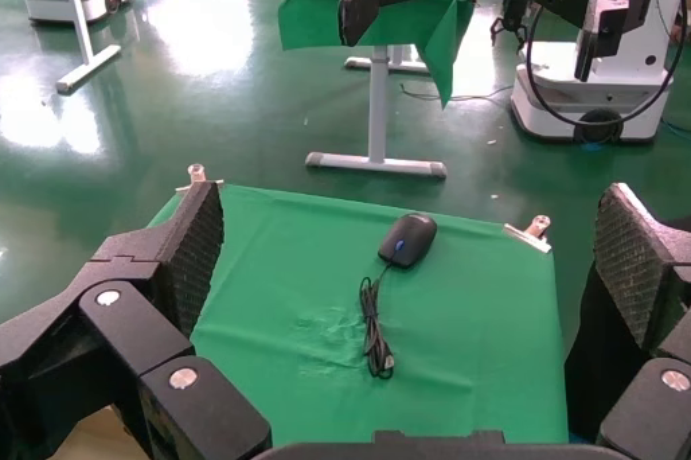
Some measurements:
How wide does the mouse at <409, 237> measure, in m? Answer in a sentence. Answer: It's about 0.062 m across.
Depth reading at the green cloth at <469, 308>, in m? Tell me briefly. Answer: About 0.772 m from the camera.
